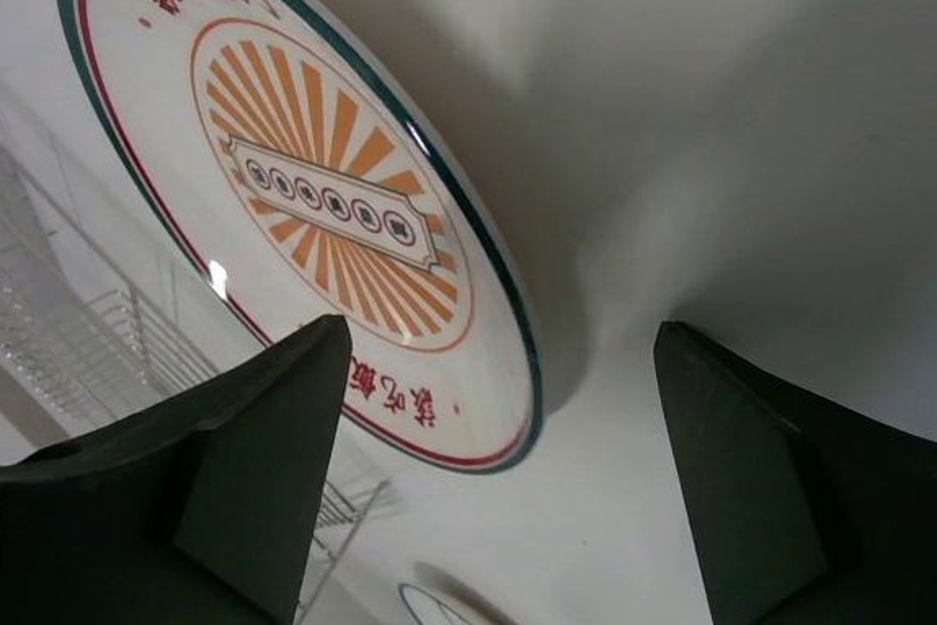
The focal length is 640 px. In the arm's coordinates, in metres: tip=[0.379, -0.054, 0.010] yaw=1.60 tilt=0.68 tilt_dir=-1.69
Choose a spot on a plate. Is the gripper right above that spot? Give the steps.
Plate: at (289, 167)
Spot straight below the gripper: (555, 276)
Offset right in the picture ~ -0.099 m
Offset up in the picture ~ -0.007 m (measured parallel to the ground, though from here the point appears above the landing spot)
Picture right, in the arm's axes = (cos(yaw), sin(yaw)) = (cos(1.60), sin(1.60)) = (-0.029, 1.000)
Picture up, in the arm's axes = (-sin(yaw), cos(yaw)) = (-1.000, -0.029)
Move = offset right * picture right + offset up * picture up = -0.099 * (-0.029, 1.000) + (-0.007) * (-1.000, -0.029) = (0.010, -0.099) m
Goal = tip + move = (0.379, -0.054) + (0.010, -0.099) = (0.389, -0.153) m
Length of the move = sqrt(0.010**2 + (-0.099)**2) = 0.100 m
Lined up (within 0.02 m)? 0.100 >= 0.02, so no
